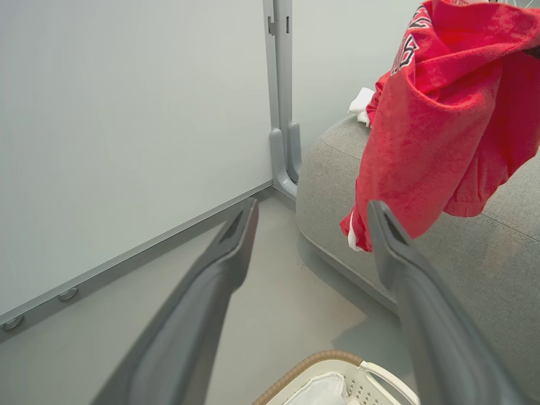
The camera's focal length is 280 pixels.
1. From where this photo was taken, how far away is point (169,256)? I need it in cm.
65.2 cm
2. Guess how far point (107,20) is from the lens. I need it in cm.
43.1 cm
3. Please report the distance between the lens and point (390,279). I need it in cm.
8.4 cm
4. Kindly provide the distance between point (390,279) and point (169,256). I need it in cm.
63.2 cm
5. Which one's further back, point (367,295) or point (235,277)?
point (367,295)
